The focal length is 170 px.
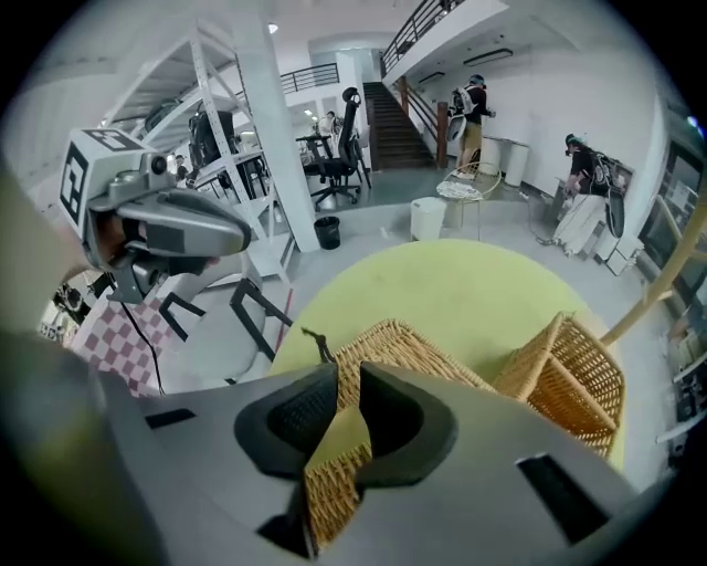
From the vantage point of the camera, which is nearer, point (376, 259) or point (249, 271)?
point (376, 259)

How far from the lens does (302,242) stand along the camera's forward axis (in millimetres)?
1636

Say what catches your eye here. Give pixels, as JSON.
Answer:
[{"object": "box", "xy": [569, 371]}, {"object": "lid", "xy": [403, 347]}]

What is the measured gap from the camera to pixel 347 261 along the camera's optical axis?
1.55m

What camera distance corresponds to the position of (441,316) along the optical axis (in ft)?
0.76

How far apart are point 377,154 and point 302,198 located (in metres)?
2.53

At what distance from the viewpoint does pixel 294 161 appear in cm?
115.1

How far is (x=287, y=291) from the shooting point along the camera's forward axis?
1.39m

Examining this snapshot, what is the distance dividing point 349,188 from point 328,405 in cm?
212.3

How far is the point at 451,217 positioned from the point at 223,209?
79.57 inches

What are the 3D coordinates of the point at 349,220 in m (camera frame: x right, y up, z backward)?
(-0.021, 0.624, -1.697)

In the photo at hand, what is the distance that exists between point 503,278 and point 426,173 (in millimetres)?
3019

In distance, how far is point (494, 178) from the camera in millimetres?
2171

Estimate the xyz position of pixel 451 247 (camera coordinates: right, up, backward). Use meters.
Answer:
(0.222, 0.073, -0.336)

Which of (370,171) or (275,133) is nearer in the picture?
(275,133)

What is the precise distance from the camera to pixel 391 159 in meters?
2.88

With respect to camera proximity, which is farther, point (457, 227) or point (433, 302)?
point (457, 227)

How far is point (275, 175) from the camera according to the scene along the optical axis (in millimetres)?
1190
